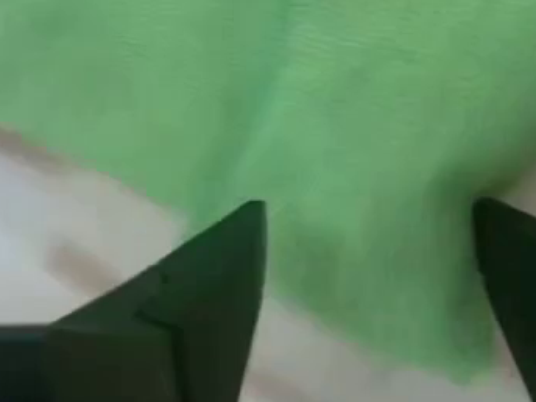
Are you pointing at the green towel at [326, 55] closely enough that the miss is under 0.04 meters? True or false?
True
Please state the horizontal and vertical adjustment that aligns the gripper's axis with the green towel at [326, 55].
Left 0.009 meters / up 0.027 meters
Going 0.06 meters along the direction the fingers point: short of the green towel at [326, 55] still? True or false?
False
